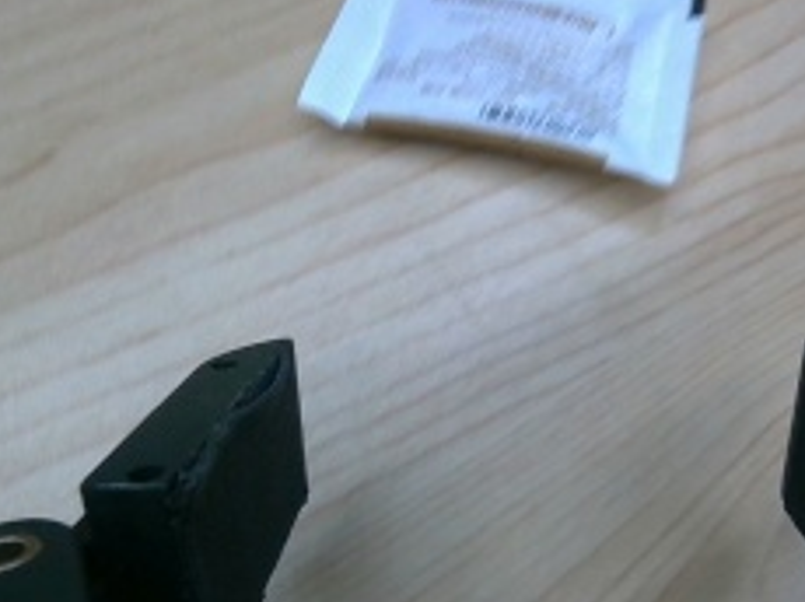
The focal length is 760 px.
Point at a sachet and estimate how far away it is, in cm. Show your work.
Position in the image: (509, 71)
Endpoints: (331, 29), (690, 89)
Size in pixels = √((690 - 331)² + (89 - 29)²) = 364 px
Real size ≈ 6.9 cm
Distance = focal length × real size / size in pixels = 760 × 6.9 / 364 = 14.4 cm
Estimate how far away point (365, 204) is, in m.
0.135
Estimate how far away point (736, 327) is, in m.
0.129
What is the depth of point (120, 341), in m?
0.123
